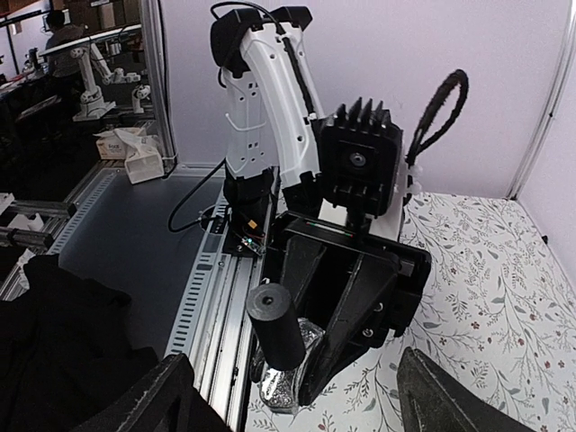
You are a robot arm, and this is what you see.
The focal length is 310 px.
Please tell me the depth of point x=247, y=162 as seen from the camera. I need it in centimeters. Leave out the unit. 48.8
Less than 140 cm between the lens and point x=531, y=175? Yes.
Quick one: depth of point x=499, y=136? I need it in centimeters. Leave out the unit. 68.3
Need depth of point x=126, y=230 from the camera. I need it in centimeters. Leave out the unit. 60.9
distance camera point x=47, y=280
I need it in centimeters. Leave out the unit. 39.4
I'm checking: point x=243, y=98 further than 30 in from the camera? No.
